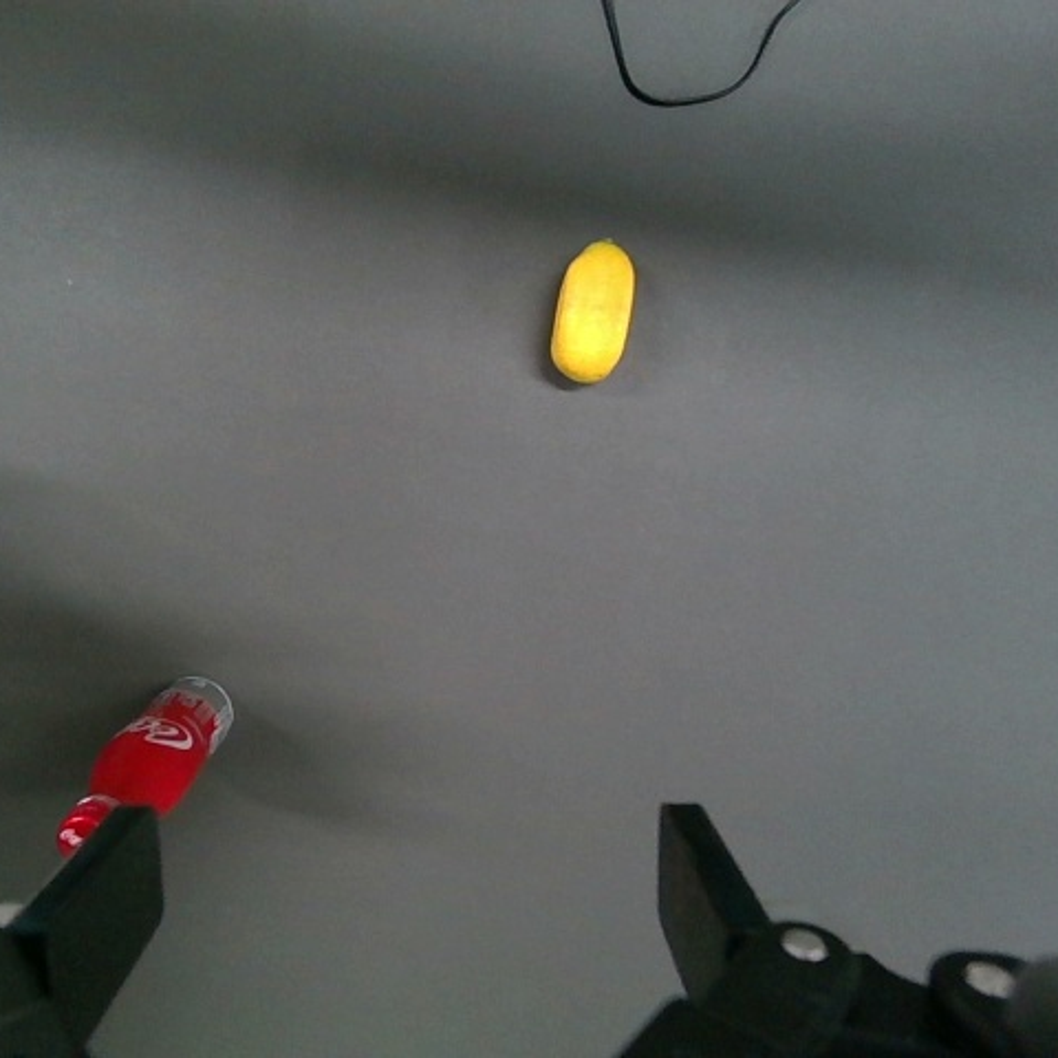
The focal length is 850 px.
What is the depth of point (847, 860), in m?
0.62
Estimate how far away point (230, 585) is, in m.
0.58
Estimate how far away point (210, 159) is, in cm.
55.0
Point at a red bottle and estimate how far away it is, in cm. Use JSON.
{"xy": [150, 761], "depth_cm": 46.9}
